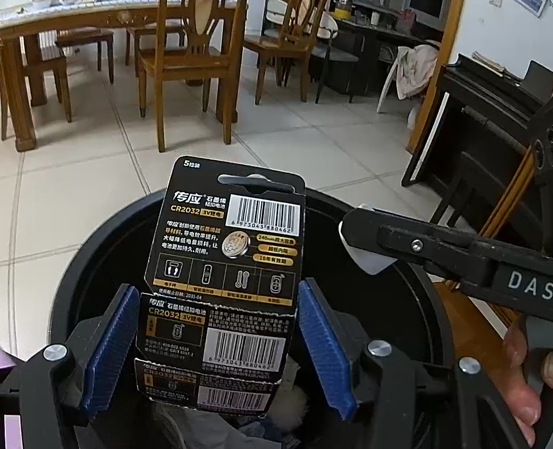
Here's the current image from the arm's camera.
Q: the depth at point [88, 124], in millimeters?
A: 1676 millimeters.
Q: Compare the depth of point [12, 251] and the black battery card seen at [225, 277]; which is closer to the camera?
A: The black battery card seen at [225, 277].
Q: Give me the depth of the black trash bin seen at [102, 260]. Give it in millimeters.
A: 186 millimeters.
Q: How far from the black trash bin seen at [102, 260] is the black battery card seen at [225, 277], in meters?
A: 0.105 meters.
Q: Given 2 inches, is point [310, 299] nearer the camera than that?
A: No.
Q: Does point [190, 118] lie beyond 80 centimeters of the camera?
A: Yes.
